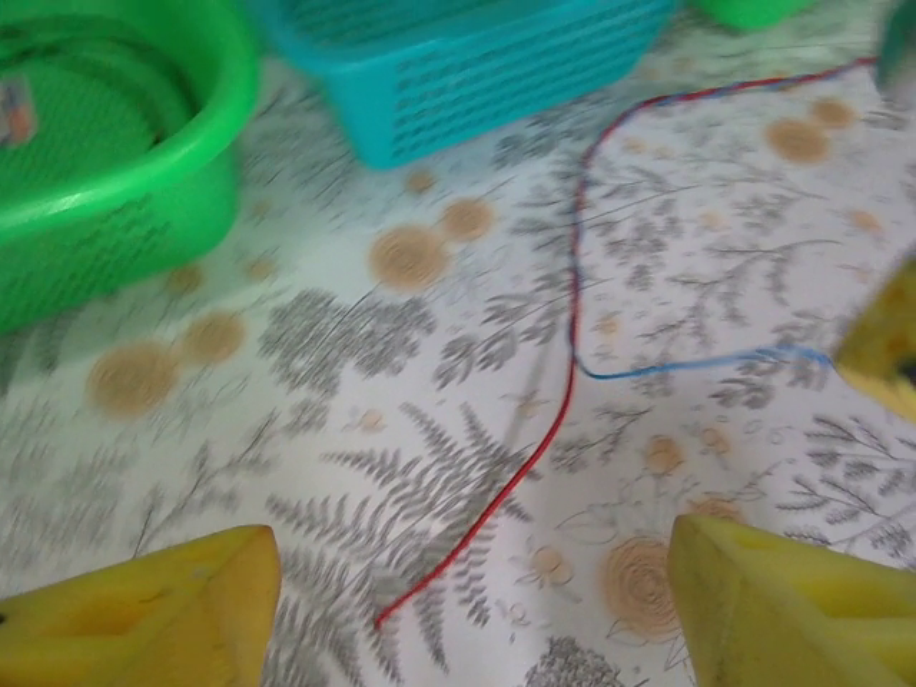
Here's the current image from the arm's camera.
What's the planar correction from the current tool axis to the teal basket at pixel <418, 78> in cm? Format: JSON Use signs: + is right and down. Answer: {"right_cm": -2.3, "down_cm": -7.1}
would 50 cm of forward travel leave the gripper short of the teal basket at pixel <418, 78>
Format: JSON Answer: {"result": false}
Would lining up on the green basket at pixel <119, 193> mean heading right? Format: JSON Answer: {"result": false}
How far in the gripper's pointing direction does the green basket at pixel <119, 193> lie beyond the fingertips in cm? Format: JSON Answer: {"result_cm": 12.9}
camera view, up or down, to get the fingers pointed at the green basket at pixel <119, 193>
Format: JSON Answer: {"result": "up"}
